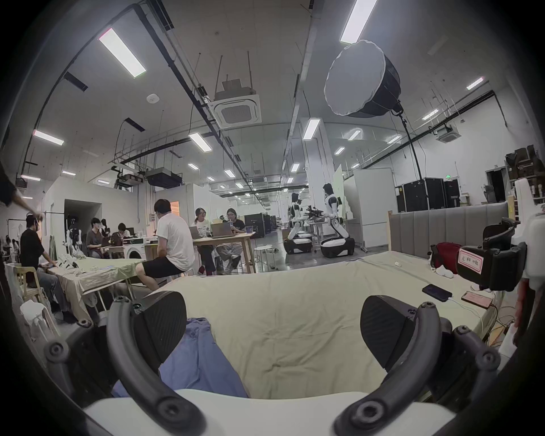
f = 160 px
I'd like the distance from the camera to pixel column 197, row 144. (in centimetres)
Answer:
414 centimetres from the camera.
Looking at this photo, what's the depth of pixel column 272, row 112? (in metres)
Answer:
It's roughly 5.39 metres from the lens.
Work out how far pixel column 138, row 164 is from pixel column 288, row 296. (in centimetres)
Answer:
Just about 825 centimetres.
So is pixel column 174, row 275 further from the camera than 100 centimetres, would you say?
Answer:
Yes.
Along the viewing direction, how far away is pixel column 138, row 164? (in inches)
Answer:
I'd say 213 inches.
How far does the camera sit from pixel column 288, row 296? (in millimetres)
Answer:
Roughly 796 millimetres.
